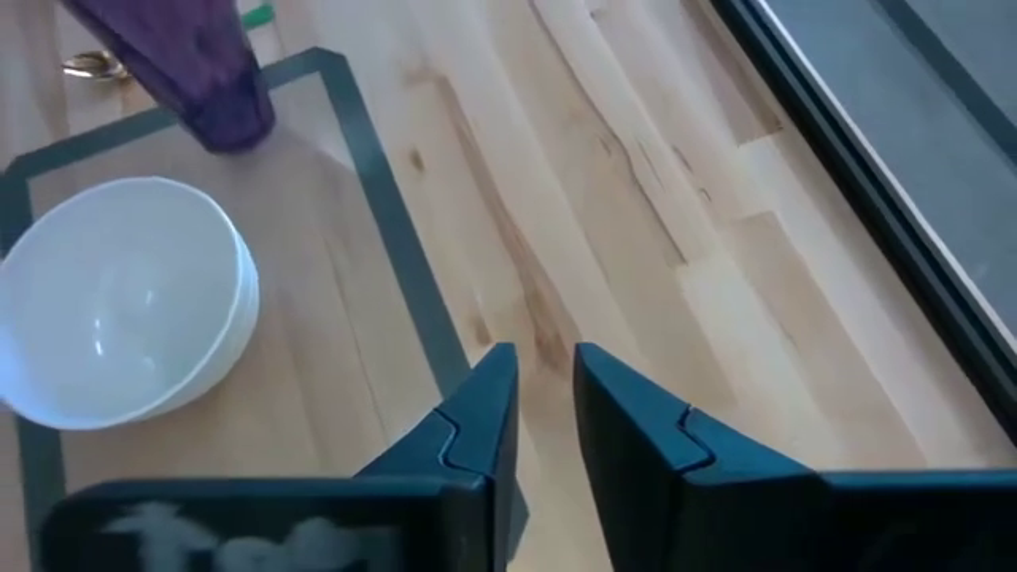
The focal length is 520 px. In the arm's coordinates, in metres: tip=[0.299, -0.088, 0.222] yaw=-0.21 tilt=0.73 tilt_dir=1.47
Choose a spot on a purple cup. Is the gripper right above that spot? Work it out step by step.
Purple cup: at (178, 42)
Going straight down, the gripper lands at: (558, 443)
Offset right in the image: about -0.203 m
Offset up in the image: about 0.206 m
Image right, in the arm's axes = (cos(yaw), sin(yaw)) = (cos(-0.21), sin(-0.21)) = (0.978, -0.208)
Image up, in the arm's axes = (-sin(yaw), cos(yaw)) = (0.208, 0.978)
Move = offset right * image right + offset up * image up = -0.203 * (0.978, -0.208) + 0.206 * (0.208, 0.978) = (-0.156, 0.244) m
Goal = tip + move = (0.299, -0.088) + (-0.156, 0.244) = (0.143, 0.156) m
Distance to move = sqrt((-0.156)^2 + 0.244^2) = 0.290 m
Lined up (within 0.02 m)? 0.290 >= 0.02, so no
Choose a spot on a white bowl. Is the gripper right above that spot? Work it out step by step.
White bowl: at (129, 272)
Going straight down, the gripper lands at: (558, 443)
Offset right in the image: about -0.279 m
Offset up in the image: about 0.106 m
Image right, in the arm's axes = (cos(yaw), sin(yaw)) = (cos(-0.21), sin(-0.21)) = (0.978, -0.208)
Image up, in the arm's axes = (-sin(yaw), cos(yaw)) = (0.208, 0.978)
Move = offset right * image right + offset up * image up = -0.279 * (0.978, -0.208) + 0.106 * (0.208, 0.978) = (-0.251, 0.162) m
Goal = tip + move = (0.299, -0.088) + (-0.251, 0.162) = (0.048, 0.074) m
Distance to move = sqrt((-0.251)^2 + 0.162^2) = 0.299 m
Lined up (within 0.02 m)? 0.299 >= 0.02, so no
